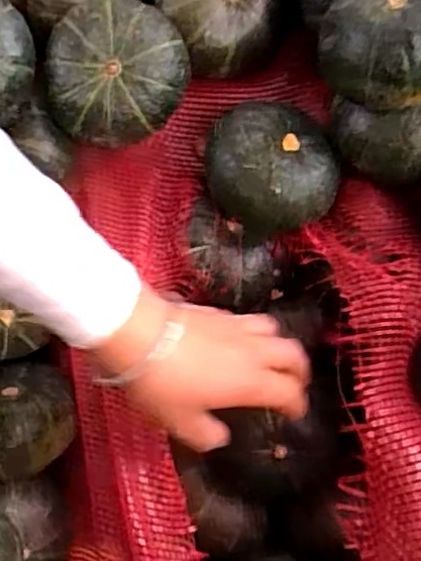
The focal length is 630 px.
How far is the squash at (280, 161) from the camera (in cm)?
45.5
